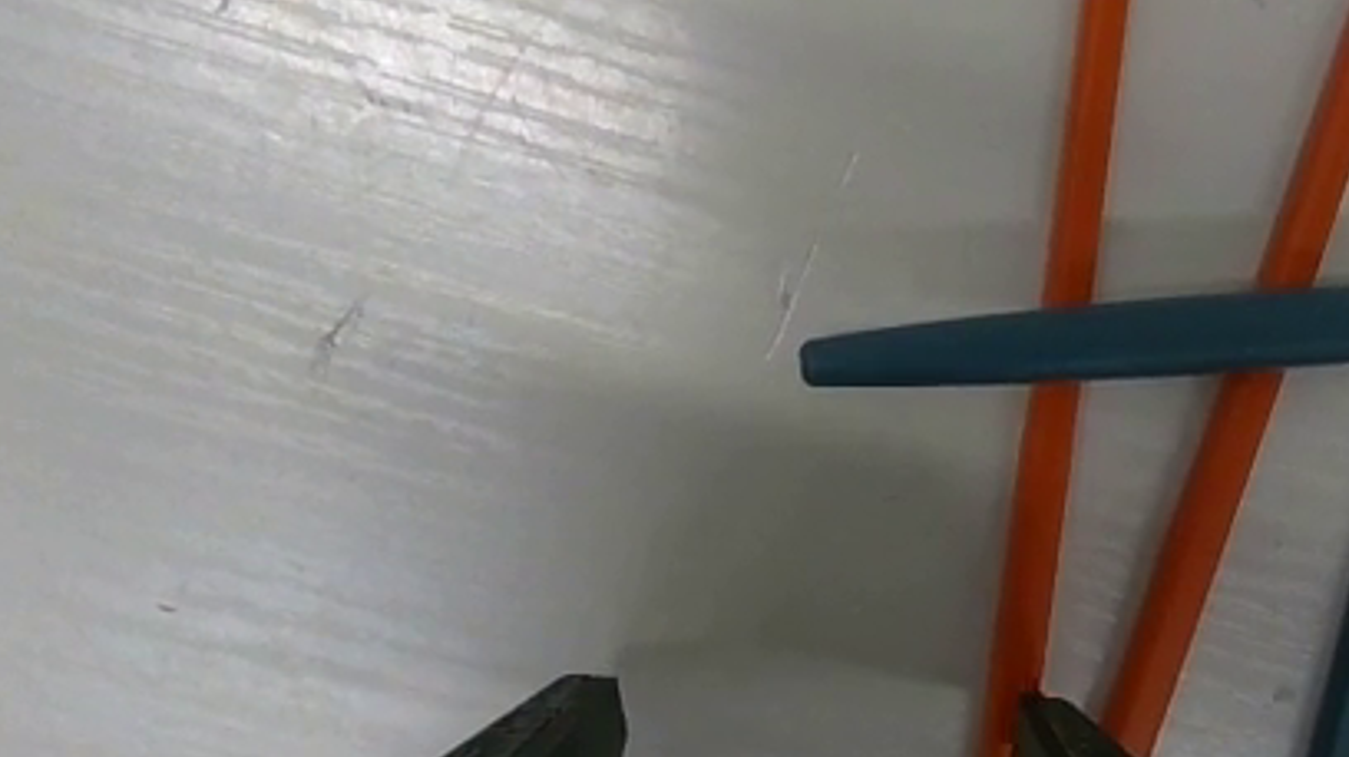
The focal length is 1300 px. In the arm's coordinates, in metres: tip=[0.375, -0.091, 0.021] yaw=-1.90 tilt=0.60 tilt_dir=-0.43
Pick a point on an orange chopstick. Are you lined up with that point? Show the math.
Orange chopstick: pixel (1208, 507)
Spot straight below the gripper: (804, 684)
Offset right in the picture ≈ 0.047 m
Offset up in the picture ≈ 0.023 m
Picture right, in the arm's axes = (cos(yaw), sin(yaw)) = (cos(-1.90), sin(-1.90)) = (-0.323, -0.946)
Picture up, in the arm's axes = (-sin(yaw), cos(yaw)) = (0.946, -0.323)
Move = offset right · picture right + offset up · picture up = 0.047 · (-0.323, -0.946) + 0.023 · (0.946, -0.323) = (0.007, -0.052) m
Target = tip + move = (0.375, -0.091) + (0.007, -0.052) = (0.382, -0.143) m
Distance to move = √(0.007² + (-0.052)²) = 0.052 m
Lined up (within 0.02 m)? 0.052 ≥ 0.02, so no
